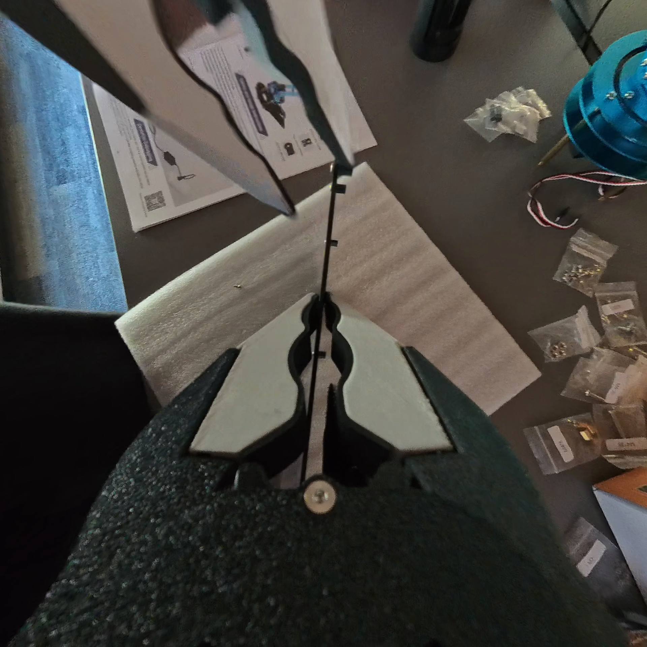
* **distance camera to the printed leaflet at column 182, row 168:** 30.8cm
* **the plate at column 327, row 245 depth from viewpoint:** 20.1cm
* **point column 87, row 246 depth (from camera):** 148.0cm
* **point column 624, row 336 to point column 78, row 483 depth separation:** 6.6cm
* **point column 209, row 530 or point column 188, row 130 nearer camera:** point column 209, row 530
